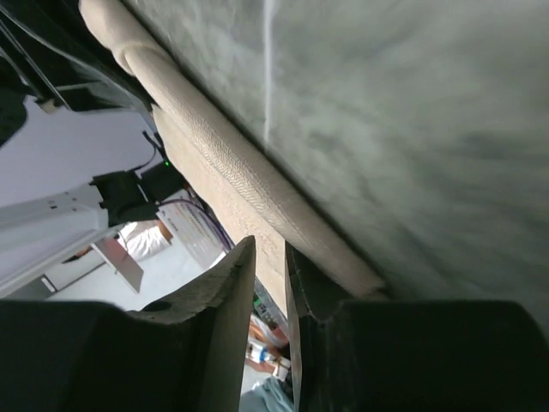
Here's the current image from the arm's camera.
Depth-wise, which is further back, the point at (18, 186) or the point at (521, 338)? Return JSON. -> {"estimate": "point at (18, 186)"}
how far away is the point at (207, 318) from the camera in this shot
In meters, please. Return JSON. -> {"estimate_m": 0.065}
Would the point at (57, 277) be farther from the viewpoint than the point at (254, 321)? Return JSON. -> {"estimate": true}
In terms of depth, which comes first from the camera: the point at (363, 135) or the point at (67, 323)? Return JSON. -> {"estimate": "point at (67, 323)"}
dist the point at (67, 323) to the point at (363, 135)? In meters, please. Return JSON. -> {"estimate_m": 0.053}
